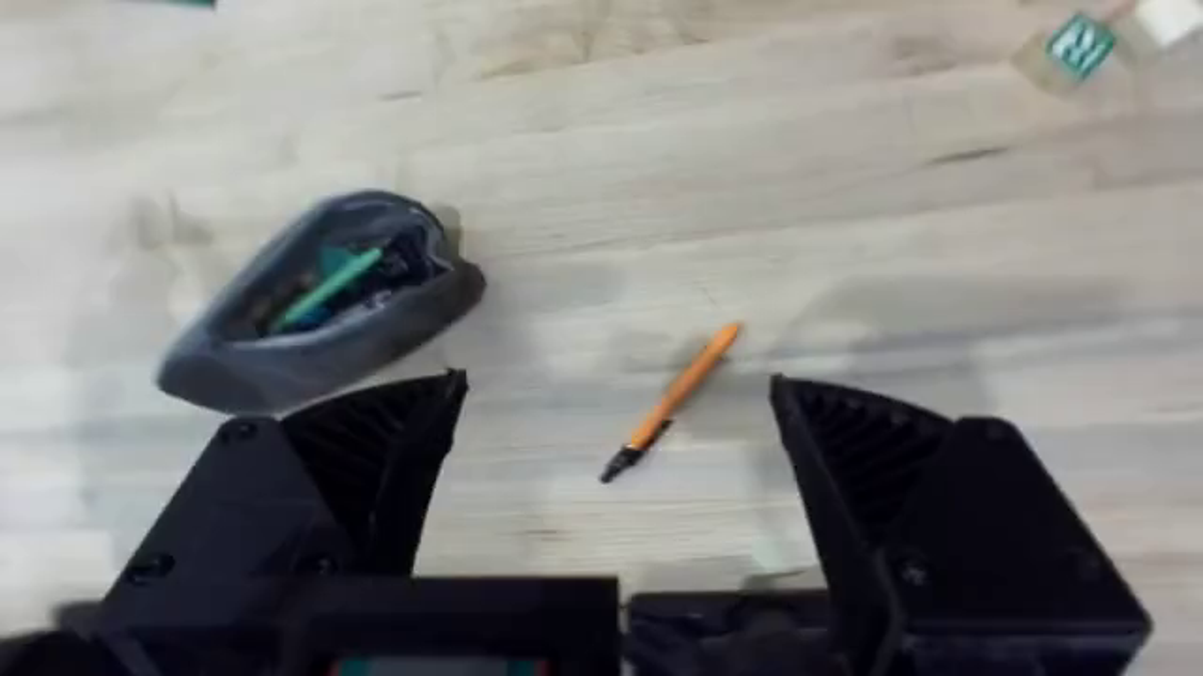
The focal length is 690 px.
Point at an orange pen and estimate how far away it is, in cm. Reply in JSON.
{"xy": [717, 348], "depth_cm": 47.0}
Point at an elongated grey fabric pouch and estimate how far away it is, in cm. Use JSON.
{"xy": [235, 368], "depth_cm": 46.8}
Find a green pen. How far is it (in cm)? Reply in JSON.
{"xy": [358, 265], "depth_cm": 48.7}
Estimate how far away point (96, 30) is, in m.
0.59
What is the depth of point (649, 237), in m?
0.49
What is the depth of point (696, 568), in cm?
47.9
